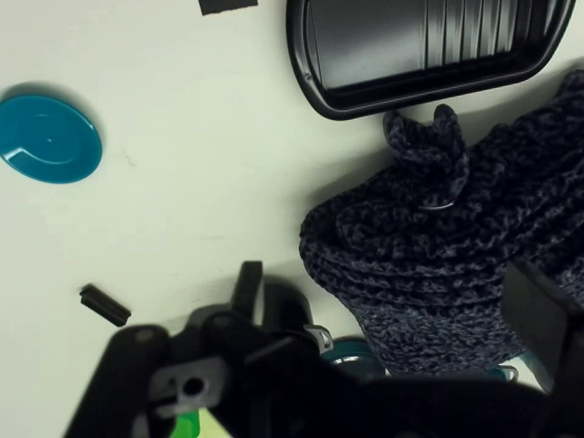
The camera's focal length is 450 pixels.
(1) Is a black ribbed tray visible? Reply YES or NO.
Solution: YES
